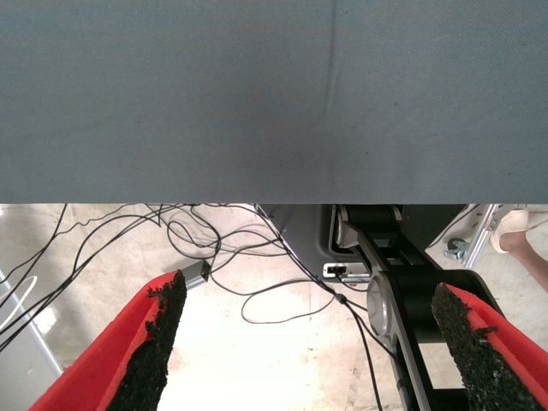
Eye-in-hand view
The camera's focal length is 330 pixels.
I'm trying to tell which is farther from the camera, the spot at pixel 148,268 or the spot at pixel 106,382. the spot at pixel 148,268
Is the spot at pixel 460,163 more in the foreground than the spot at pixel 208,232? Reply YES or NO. YES
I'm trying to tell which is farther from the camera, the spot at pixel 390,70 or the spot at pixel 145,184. the spot at pixel 145,184
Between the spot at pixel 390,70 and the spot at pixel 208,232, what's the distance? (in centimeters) 121.5 centimetres
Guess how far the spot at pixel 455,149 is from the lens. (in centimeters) 23.8 centimetres
